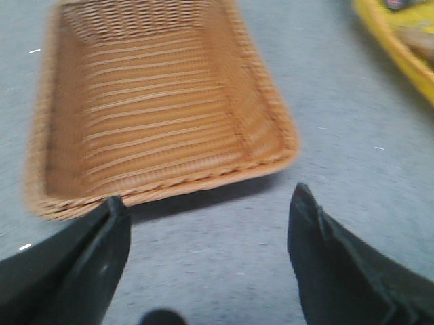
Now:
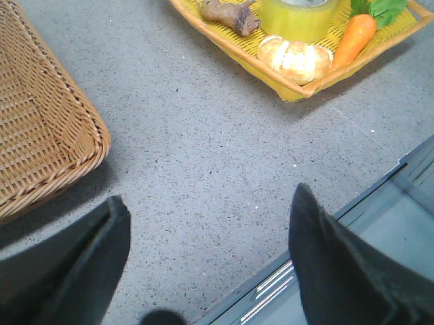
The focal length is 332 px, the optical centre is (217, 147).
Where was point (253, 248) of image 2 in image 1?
hidden
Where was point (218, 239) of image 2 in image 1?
hidden
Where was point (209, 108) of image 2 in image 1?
[386, 138]
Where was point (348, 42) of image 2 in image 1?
out of view
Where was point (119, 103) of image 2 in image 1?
[294, 109]
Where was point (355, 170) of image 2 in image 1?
out of view
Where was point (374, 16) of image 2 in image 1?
out of view
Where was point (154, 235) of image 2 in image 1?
hidden
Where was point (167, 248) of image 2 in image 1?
hidden
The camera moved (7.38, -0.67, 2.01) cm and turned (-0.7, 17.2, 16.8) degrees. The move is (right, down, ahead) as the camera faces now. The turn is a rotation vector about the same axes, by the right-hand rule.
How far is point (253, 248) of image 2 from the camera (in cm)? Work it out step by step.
Match in image 1: hidden, so can't triangulate
Depth ~ 31.5 cm
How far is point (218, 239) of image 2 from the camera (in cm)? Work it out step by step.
Match in image 1: hidden, so can't triangulate
Depth ~ 31.9 cm
